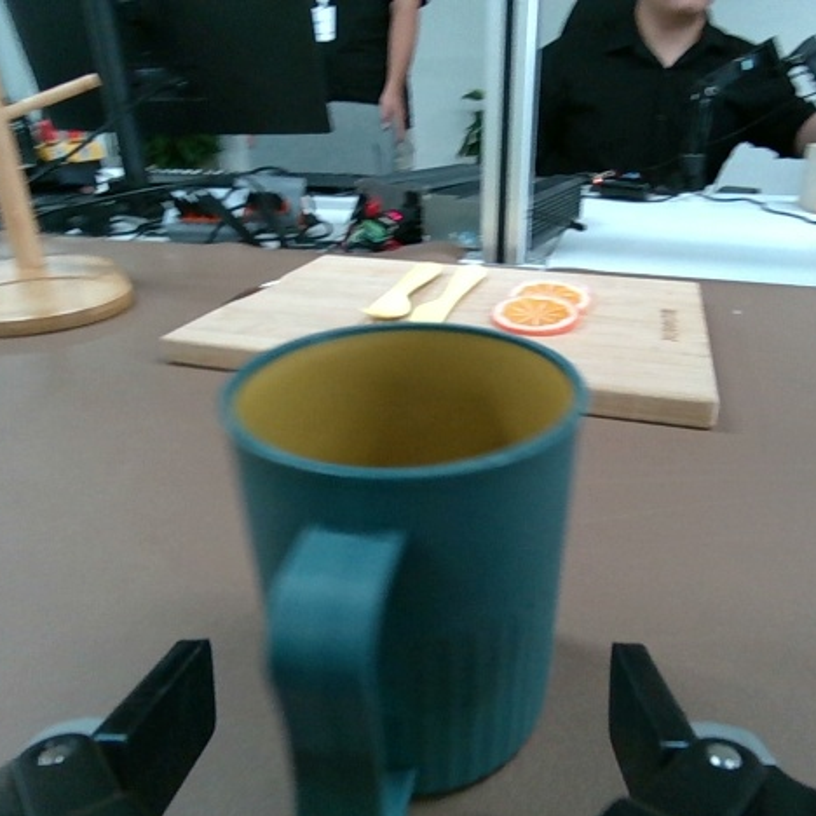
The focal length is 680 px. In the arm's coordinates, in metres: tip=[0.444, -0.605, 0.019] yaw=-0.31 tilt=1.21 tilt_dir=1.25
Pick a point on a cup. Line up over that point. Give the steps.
Cup: pixel (466, 523)
Spot straight below the gripper: (413, 753)
Error right in the picture ≈ 0.012 m
Error up in the picture ≈ -0.013 m (measured parallel to the ground, though from here the point appears above the landing spot)
Picture right, in the arm's axes = (cos(yaw), sin(yaw)) = (cos(-0.31), sin(-0.31)) = (0.952, -0.305)
Picture up, in the arm's axes = (-sin(yaw), cos(yaw)) = (0.305, 0.952)
Move = error right × picture right + error up × picture up = 0.012 × (0.952, -0.305) + (-0.013) × (0.305, 0.952) = (0.007, -0.016) m
New position = tip + move = (0.444, -0.605) + (0.007, -0.016) = (0.451, -0.621) m
Length of the move = √(0.007² + (-0.016)²) = 0.017 m
Already lined up (within 0.02 m)? 0.017 < 0.02, so yes
